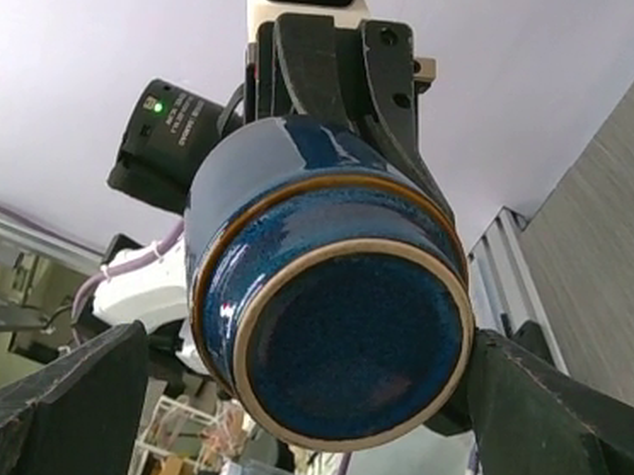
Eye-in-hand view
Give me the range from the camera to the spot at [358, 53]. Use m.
That's 0.26 metres.

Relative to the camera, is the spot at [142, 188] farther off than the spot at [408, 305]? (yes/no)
Yes

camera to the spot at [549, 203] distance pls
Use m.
The depth is 0.71 metres.

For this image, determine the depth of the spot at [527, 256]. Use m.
It's roughly 0.71 metres from the lens.

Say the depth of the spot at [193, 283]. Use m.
Maybe 0.14 metres.

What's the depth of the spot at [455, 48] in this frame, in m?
Its depth is about 0.71 metres.

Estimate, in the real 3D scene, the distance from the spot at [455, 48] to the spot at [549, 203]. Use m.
Roughly 0.19 metres in a straight line.

